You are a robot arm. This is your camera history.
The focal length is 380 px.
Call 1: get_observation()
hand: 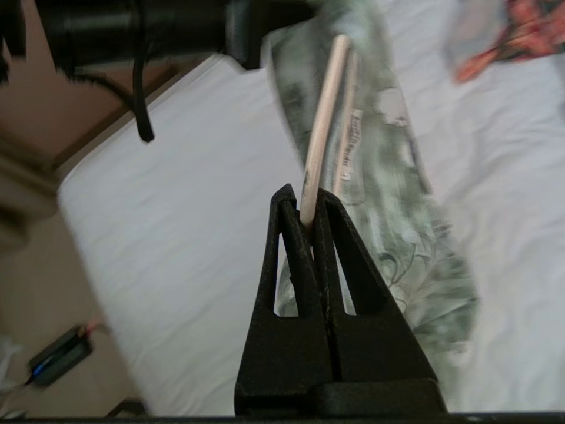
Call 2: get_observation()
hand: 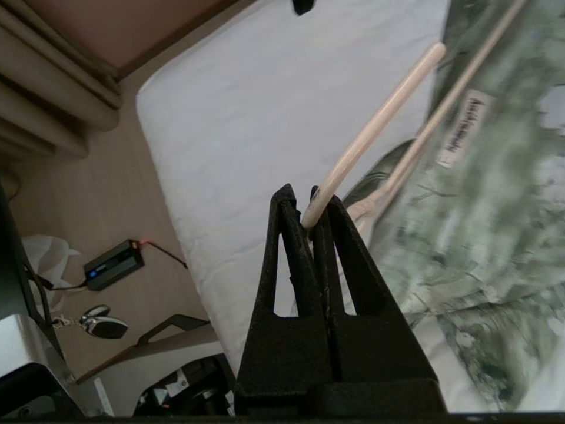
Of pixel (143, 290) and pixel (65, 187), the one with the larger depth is pixel (65, 187).
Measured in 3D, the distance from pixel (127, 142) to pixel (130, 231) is 39.6 cm.
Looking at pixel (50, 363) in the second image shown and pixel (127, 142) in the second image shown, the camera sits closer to pixel (50, 363) in the second image shown.
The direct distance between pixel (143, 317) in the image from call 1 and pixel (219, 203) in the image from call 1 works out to 24.6 cm.
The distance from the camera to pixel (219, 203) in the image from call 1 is 71.4 cm.
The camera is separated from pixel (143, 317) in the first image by 67.3 cm.
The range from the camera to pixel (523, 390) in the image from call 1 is 49.7 cm.
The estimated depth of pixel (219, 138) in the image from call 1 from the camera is 76.5 cm.
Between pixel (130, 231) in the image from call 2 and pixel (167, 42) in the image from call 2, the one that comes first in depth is pixel (130, 231) in the image from call 2.
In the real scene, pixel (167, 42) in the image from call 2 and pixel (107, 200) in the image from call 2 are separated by 75.9 cm, point to point.
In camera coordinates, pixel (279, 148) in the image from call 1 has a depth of 72.6 cm.
